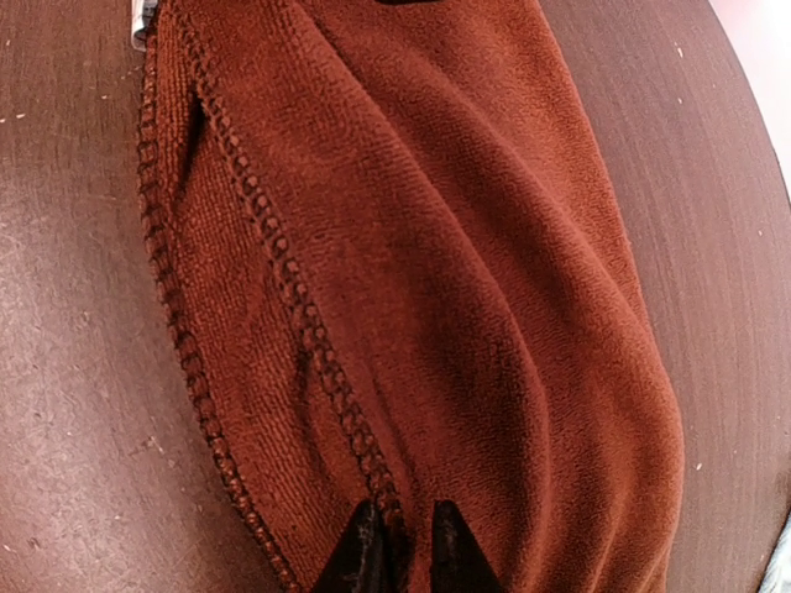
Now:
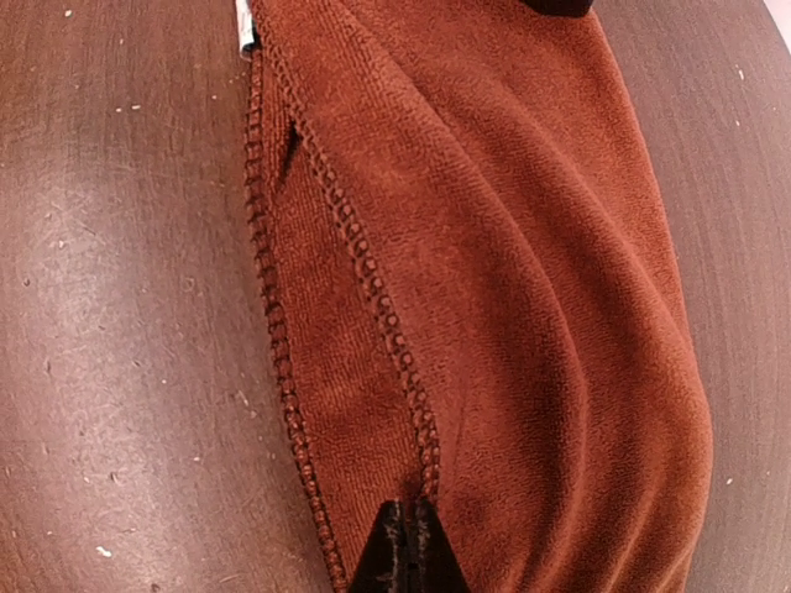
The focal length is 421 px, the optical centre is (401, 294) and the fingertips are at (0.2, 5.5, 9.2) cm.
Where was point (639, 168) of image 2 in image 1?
[585, 150]
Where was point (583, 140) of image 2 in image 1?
[523, 121]
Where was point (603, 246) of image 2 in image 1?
[553, 236]
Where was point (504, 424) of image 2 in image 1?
[458, 445]
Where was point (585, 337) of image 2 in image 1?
[538, 339]
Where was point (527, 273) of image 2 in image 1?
[475, 272]
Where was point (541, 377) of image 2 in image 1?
[498, 391]
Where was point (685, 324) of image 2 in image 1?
[644, 313]
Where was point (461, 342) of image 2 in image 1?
[400, 358]
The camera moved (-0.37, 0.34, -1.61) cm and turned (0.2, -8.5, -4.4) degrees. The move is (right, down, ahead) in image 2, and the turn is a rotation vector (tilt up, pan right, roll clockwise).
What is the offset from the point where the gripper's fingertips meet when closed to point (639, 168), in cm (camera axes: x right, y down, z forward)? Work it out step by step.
In image 1: (585, 150)
Lens distortion: too large to triangulate
Depth by eye ~ 13.2 cm
Right of the camera ~ 8.7 cm
Down from the camera ~ -4.6 cm
Offset = (right, down, depth) - fingertips = (8.7, -4.6, 13.2) - (0.2, 5.5, 9.2) = (8.5, -10.1, 4.0) cm
Between the fingers? no
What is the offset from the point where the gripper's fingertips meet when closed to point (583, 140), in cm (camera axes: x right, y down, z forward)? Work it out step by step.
In image 1: (523, 121)
Lens distortion: too large to triangulate
Depth by eye ~ 13.0 cm
Right of the camera ~ 6.3 cm
Down from the camera ~ -5.4 cm
Offset = (right, down, depth) - fingertips = (6.3, -5.4, 13.0) - (0.2, 5.5, 9.2) = (6.1, -10.9, 3.8) cm
Between the fingers? no
